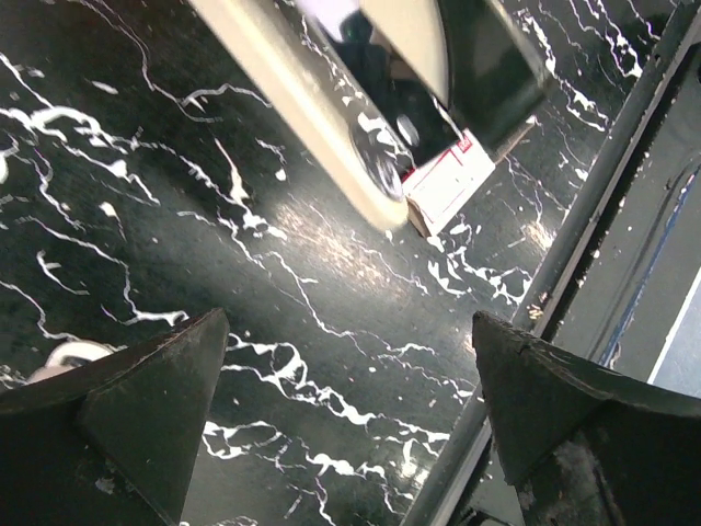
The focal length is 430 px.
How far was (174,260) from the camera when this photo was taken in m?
0.23

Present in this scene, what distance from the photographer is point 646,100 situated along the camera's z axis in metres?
0.36

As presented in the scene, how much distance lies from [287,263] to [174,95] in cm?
10.6

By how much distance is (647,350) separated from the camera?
14.50 inches

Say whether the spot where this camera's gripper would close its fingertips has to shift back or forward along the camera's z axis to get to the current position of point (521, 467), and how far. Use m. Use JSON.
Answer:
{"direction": "back", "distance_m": 0.042}

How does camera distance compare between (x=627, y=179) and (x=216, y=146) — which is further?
(x=627, y=179)

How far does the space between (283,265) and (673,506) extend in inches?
8.20

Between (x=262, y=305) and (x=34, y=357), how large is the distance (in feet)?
0.37

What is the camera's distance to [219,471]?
24.2 centimetres

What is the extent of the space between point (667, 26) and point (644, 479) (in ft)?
1.43

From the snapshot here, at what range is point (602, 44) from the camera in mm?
331

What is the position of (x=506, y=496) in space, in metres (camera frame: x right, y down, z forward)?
(0.118, 0.175, 0.323)

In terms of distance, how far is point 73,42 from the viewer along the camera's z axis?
20.1cm

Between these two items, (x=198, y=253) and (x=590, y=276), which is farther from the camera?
(x=590, y=276)

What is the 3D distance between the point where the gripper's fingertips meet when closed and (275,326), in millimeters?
109

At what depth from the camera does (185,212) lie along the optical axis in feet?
0.74

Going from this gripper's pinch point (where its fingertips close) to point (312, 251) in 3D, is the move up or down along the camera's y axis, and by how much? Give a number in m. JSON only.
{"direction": "up", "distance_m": 0.029}

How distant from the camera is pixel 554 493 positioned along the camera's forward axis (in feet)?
0.29

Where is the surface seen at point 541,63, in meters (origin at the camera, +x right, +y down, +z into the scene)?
(0.138, -0.149, 0.308)

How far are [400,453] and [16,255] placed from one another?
24.7cm

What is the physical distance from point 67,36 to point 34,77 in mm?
25

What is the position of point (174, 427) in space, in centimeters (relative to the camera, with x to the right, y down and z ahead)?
(-4.5, 4.1, 10.8)

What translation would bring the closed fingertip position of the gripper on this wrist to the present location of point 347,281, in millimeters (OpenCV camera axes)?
(-1, -11, 114)

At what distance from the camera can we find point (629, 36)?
0.34 m

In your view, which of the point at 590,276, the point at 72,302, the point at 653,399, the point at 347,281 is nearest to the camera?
the point at 653,399

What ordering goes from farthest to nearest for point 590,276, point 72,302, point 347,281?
point 590,276, point 347,281, point 72,302

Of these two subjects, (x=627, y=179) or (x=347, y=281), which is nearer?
(x=347, y=281)
